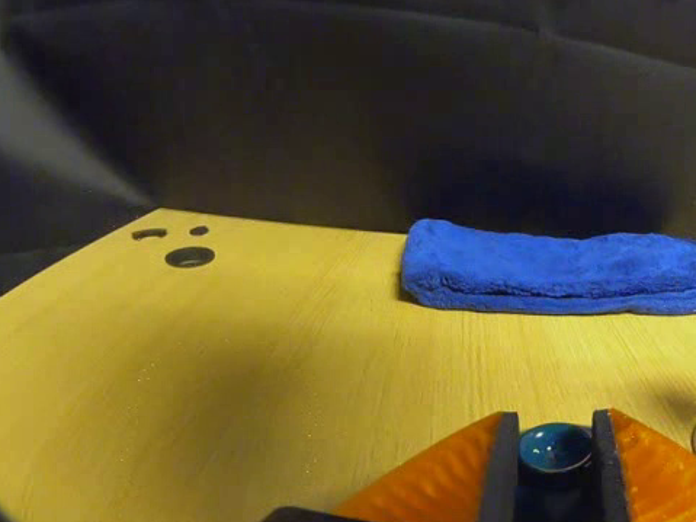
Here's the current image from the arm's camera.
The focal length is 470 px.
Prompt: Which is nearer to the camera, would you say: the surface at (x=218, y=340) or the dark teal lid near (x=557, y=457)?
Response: the dark teal lid near (x=557, y=457)

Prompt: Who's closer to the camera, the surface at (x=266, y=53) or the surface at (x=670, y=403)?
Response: the surface at (x=670, y=403)

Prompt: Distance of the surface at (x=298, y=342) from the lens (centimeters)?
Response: 35.6 cm

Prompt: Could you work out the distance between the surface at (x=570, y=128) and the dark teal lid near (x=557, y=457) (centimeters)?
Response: 40.4 cm

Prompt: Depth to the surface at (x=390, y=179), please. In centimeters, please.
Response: 51.1 cm

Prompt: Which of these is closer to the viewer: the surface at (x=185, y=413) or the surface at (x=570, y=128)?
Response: the surface at (x=185, y=413)

